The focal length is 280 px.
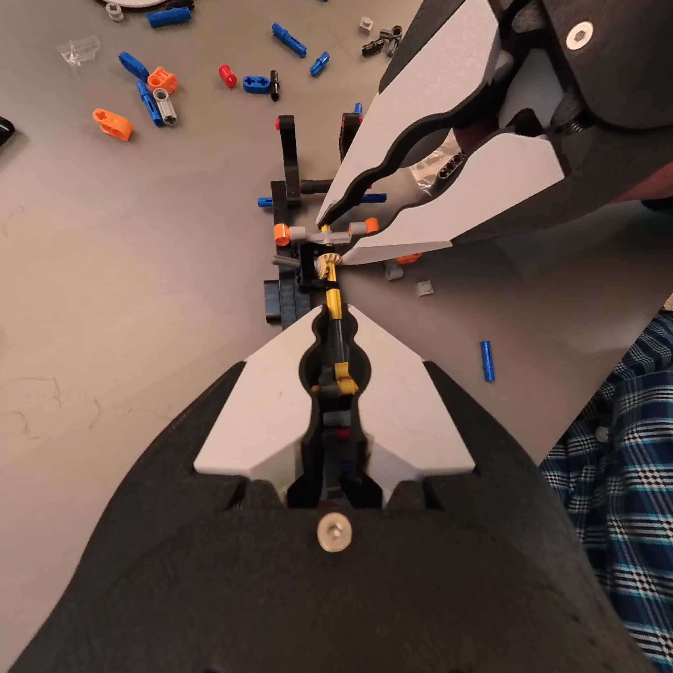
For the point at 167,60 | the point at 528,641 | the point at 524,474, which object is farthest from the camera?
the point at 167,60

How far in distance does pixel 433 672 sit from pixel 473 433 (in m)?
0.045

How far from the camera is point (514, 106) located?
11.3 centimetres

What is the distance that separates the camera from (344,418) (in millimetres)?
145

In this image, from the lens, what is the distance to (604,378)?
7.44 inches

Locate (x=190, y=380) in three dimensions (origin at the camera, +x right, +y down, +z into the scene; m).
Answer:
(-0.074, 0.022, 0.142)

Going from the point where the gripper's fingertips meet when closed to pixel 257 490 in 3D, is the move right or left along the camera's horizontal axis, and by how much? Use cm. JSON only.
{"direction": "left", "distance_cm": 1.6}

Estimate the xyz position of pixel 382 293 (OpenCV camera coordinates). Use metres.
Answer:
(0.027, -0.026, 0.169)

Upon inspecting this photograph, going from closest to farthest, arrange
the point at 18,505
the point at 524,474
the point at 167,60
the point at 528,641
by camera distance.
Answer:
the point at 528,641 → the point at 524,474 → the point at 18,505 → the point at 167,60

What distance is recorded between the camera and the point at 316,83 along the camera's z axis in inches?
7.10

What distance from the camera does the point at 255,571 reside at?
45mm

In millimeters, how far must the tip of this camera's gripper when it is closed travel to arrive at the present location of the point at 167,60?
175

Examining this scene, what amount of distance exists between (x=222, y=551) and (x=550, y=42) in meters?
0.160

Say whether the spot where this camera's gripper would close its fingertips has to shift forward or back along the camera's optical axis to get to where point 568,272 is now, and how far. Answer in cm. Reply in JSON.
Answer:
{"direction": "forward", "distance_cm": 4.4}

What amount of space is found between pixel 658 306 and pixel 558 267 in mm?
87

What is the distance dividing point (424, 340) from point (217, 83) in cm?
19.6

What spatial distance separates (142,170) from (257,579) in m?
0.191

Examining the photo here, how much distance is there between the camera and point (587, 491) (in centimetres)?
17.8

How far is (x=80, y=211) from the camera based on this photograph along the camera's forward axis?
0.144m

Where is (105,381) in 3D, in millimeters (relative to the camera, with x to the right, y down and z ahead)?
(-111, 21, 135)

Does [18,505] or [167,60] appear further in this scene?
[167,60]

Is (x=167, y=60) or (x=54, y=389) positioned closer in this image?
(x=54, y=389)

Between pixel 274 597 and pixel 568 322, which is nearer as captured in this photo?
pixel 274 597

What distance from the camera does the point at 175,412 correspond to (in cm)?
13.9

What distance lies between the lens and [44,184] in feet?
0.467

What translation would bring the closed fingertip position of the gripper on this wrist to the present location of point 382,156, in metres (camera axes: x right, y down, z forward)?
(0.020, -0.063, -0.029)

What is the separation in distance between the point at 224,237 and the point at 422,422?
0.141 meters
